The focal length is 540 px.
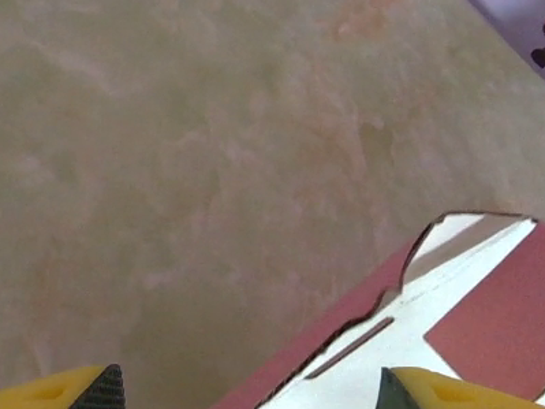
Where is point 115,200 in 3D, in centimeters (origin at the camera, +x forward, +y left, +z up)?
(20.8, 6.2, 0.2)

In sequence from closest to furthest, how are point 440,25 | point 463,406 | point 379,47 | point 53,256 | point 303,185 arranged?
point 463,406
point 53,256
point 303,185
point 379,47
point 440,25

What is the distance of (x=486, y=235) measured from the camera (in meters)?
0.12

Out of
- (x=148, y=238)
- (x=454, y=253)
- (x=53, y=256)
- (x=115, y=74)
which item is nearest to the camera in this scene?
(x=454, y=253)

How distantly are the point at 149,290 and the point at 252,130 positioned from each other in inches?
4.17

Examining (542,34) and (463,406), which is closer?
(463,406)

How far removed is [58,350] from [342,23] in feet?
0.95

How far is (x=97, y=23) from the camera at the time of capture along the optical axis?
0.801 ft

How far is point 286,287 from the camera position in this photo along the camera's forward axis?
0.777ft

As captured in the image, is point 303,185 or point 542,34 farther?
point 542,34

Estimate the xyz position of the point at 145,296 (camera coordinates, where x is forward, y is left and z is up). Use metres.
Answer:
(0.197, 0.047, -0.034)

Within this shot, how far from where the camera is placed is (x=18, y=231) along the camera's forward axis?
18.0cm

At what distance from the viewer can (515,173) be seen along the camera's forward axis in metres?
0.41

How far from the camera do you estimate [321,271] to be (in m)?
0.25

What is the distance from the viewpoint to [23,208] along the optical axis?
0.18 meters

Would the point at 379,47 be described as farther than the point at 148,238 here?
Yes

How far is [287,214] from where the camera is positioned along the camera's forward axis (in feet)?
0.85

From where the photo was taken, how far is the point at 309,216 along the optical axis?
0.869ft

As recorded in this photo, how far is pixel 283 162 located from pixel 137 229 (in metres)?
0.09

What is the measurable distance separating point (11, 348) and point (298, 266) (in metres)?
0.13

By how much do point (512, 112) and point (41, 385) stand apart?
465 mm

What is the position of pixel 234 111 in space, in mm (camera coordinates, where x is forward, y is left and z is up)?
(270, 19, 47)

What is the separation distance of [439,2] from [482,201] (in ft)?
0.72
